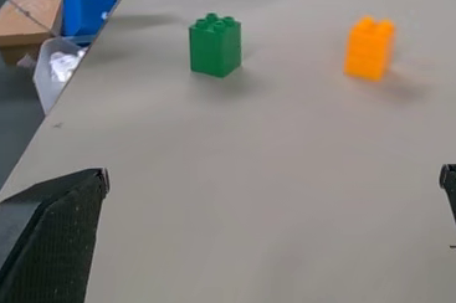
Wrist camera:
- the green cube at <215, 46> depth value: 0.381 metres
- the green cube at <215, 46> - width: 0.043 metres
